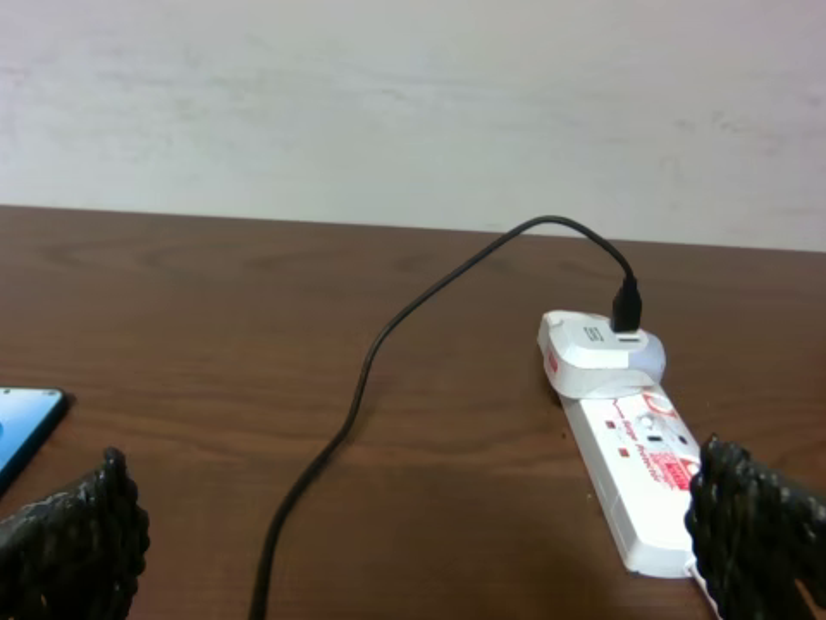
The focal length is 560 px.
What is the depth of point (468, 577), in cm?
26.8
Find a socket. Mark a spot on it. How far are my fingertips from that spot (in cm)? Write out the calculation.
Where the fingertips would meet: pixel (403, 512), depth ≈ 9.5 cm
Socket: pixel (625, 438), depth ≈ 32.0 cm
Forward = object depth - fingertip depth = 32.0 - 9.5 = 22.5 cm
Right of the fingertips ≈ 12.7 cm
Down from the fingertips ≈ 4.0 cm
Total distance = sqrt(forward^2 + right^2 + down^2) = sqrt(22.5^2 + 12.7^2 + 4.0^2) = 26.1 cm
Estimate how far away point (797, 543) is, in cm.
7.0
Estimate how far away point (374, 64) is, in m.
0.540
